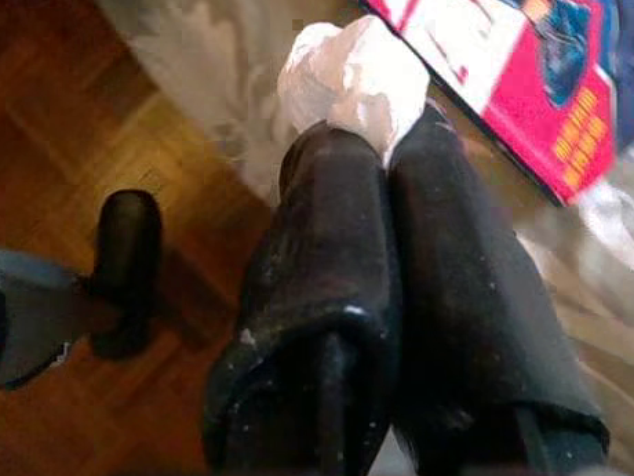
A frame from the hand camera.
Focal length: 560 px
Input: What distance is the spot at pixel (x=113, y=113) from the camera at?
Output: 69.4 centimeters
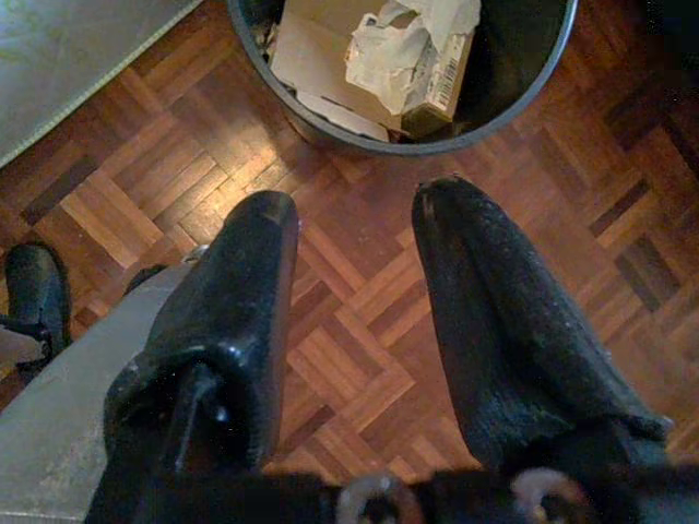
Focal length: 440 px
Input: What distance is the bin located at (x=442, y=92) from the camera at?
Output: 46.1 centimeters
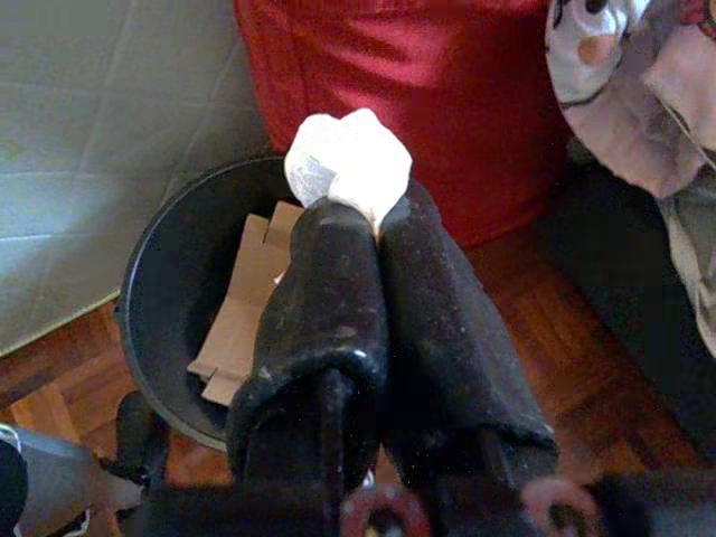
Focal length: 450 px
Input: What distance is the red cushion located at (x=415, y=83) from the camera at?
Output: 36.7 centimeters
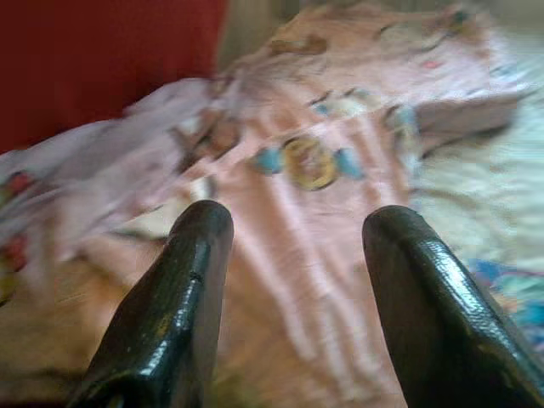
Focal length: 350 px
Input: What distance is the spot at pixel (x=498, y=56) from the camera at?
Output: 83.6 centimeters
